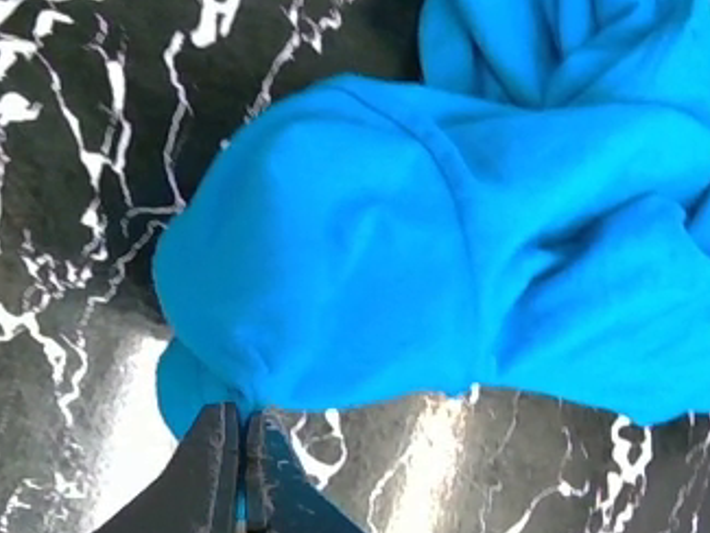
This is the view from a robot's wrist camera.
**What's the distance between the blue cloth at x=538, y=223 and point x=77, y=354 in millimetres? Answer in JSON.**
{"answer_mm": 172}

**If you stretched a string from point x=708, y=531 straight to point x=136, y=75, how long would it be in millimetres? Answer in JSON.**
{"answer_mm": 347}

**Now find how far point x=90, y=368 is from point x=625, y=442. Answer in millimetres. Answer in JSON.**
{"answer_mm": 251}

